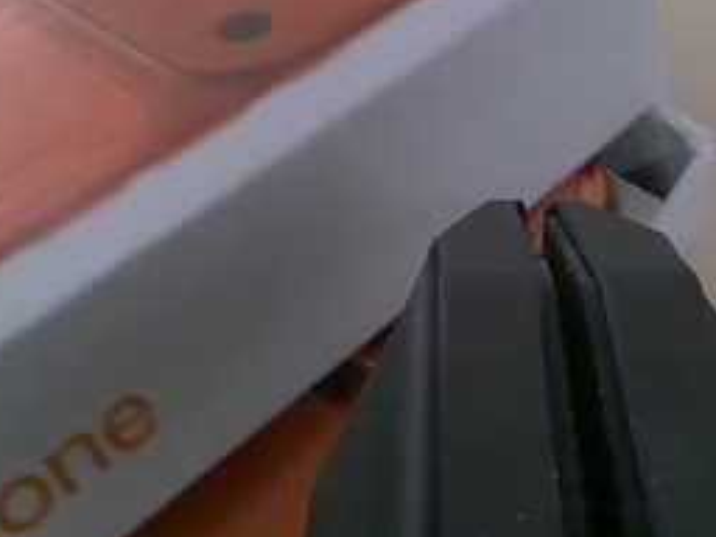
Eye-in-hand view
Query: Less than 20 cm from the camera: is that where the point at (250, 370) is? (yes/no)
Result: Yes
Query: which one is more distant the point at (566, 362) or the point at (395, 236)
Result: The point at (395, 236)
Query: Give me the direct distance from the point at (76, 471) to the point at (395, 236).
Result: Roughly 3.9 cm
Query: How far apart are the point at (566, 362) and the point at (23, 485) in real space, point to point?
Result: Roughly 5.3 cm
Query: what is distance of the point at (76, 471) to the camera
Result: Roughly 10.4 cm
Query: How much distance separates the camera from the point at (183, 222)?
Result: Roughly 10.2 cm
